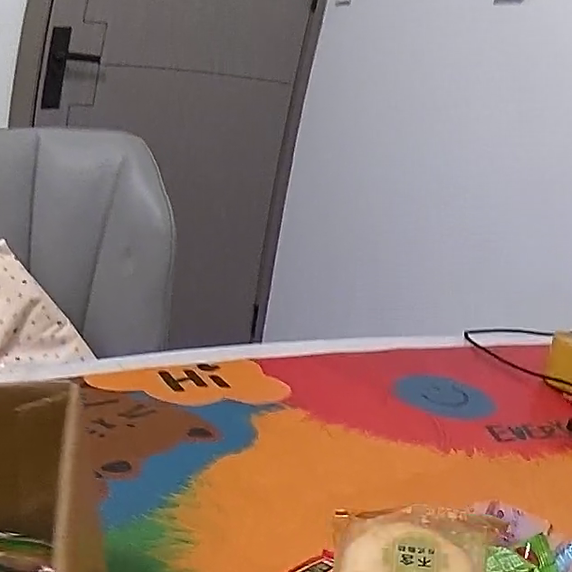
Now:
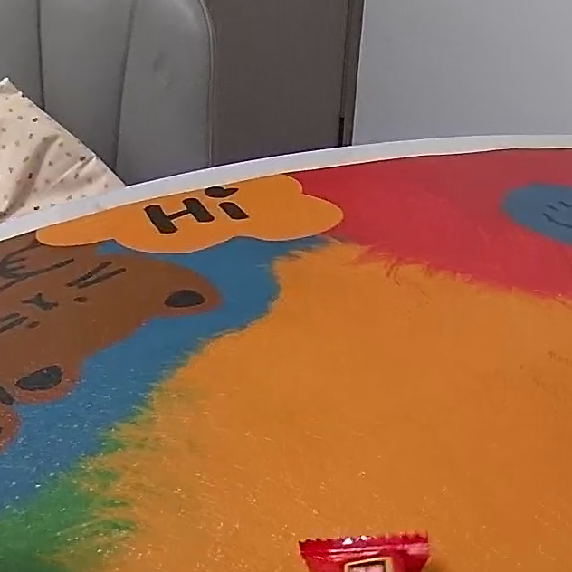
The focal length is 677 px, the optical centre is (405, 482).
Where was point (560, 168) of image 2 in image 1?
[437, 362]
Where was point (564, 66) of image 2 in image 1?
[453, 270]
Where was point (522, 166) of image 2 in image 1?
[409, 361]
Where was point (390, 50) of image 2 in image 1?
[305, 247]
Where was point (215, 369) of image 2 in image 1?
[225, 472]
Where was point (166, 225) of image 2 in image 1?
[176, 386]
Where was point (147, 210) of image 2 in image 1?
[160, 373]
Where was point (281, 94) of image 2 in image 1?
[206, 280]
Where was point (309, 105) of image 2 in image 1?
[229, 294]
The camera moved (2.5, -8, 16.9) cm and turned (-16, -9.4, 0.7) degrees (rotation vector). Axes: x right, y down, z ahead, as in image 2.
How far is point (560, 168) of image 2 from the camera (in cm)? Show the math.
Same point in image 1: (437, 362)
Lens distortion: too large to triangulate
Estimated depth ≈ 42.9 cm
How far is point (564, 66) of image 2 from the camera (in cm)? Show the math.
Same point in image 1: (453, 270)
Lens distortion: too large to triangulate
Estimated depth ≈ 102.3 cm
